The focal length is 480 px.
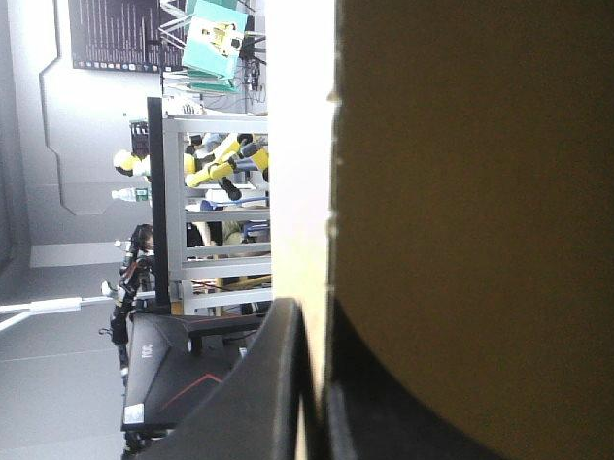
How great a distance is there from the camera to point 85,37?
17.008 ft

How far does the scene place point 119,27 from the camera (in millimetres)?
5252

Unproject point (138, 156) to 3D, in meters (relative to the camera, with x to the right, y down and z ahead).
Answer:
(-1.105, -0.483, 3.137)

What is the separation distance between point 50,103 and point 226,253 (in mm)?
4203

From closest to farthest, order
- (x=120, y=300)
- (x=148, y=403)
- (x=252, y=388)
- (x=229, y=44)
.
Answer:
(x=252, y=388), (x=148, y=403), (x=120, y=300), (x=229, y=44)

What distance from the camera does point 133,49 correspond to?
5.331 metres

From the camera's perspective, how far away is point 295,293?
0.120 metres

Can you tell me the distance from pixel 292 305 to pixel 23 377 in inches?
149.21

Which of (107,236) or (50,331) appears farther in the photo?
(107,236)

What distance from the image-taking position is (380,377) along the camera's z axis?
82 mm

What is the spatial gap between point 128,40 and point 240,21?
9.439ft

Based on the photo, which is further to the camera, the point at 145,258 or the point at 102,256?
the point at 102,256

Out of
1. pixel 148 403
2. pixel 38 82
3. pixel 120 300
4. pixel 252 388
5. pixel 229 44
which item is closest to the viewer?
pixel 252 388

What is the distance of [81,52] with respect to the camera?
5.201 m

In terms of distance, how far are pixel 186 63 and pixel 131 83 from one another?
281.4cm

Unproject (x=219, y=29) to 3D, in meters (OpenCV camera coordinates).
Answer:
(-0.554, -1.267, 2.983)

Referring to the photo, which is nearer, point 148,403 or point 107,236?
point 148,403

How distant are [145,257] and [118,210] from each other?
12.688ft

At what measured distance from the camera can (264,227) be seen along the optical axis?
3.536 meters

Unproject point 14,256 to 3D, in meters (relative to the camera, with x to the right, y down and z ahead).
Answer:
(-3.068, 0.277, 5.088)

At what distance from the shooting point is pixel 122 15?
5.244 meters

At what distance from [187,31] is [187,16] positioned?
169 mm

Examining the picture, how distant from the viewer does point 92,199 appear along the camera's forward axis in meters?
5.477
